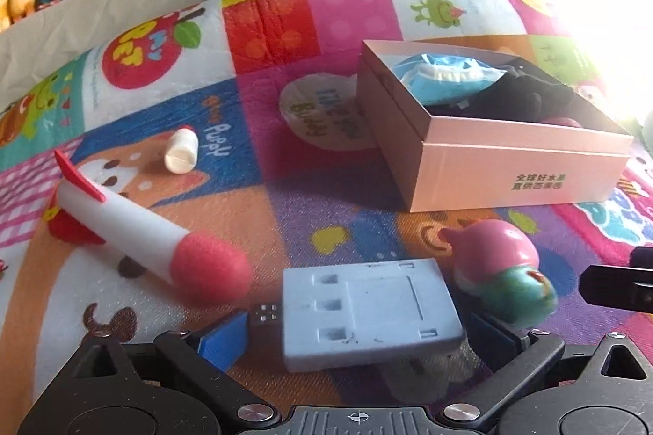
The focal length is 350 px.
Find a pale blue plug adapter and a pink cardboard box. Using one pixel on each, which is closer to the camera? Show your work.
Pale blue plug adapter: at (371, 313), depth ~ 13.4 cm
Pink cardboard box: at (511, 170), depth ~ 21.6 cm
Compare the depths: 13.4 < 21.6
Closer to the camera: pale blue plug adapter
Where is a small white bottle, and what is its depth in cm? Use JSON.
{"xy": [182, 149], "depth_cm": 23.4}
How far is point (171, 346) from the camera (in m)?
0.083
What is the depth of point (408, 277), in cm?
14.9
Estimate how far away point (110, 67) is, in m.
0.312
